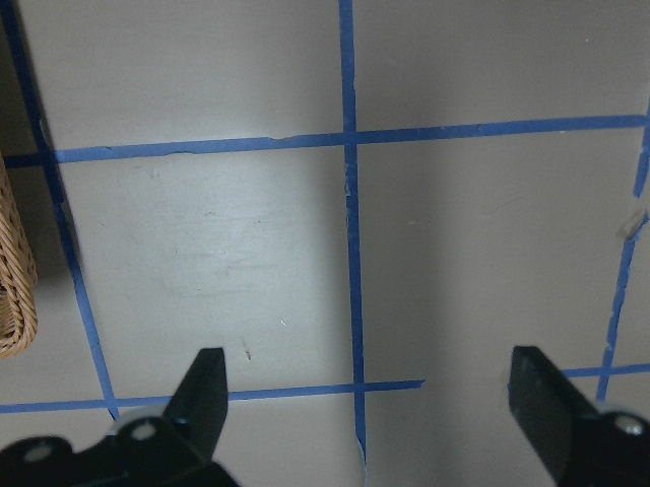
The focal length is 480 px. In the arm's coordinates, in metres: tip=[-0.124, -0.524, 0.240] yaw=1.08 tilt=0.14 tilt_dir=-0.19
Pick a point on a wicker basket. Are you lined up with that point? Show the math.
Wicker basket: at (18, 324)
Going straight down, the gripper lands at: (340, 190)
Offset right in the image ≈ -0.238 m
Offset up in the image ≈ -0.076 m
Image right, in the arm's axes = (cos(yaw), sin(yaw)) = (cos(1.08), sin(1.08)) = (0.471, 0.882)
Image up, in the arm's axes = (-sin(yaw), cos(yaw)) = (-0.882, 0.471)
Move = offset right · image right + offset up · image up = -0.238 · (0.471, 0.882) + (-0.076) · (-0.882, 0.471) = (-0.045, -0.246) m
Target = tip + move = (-0.124, -0.524) + (-0.045, -0.246) = (-0.169, -0.770) m
Distance to move = √((-0.045)² + (-0.246)²) = 0.250 m
Lined up (within 0.02 m)? 0.250 ≥ 0.02, so no
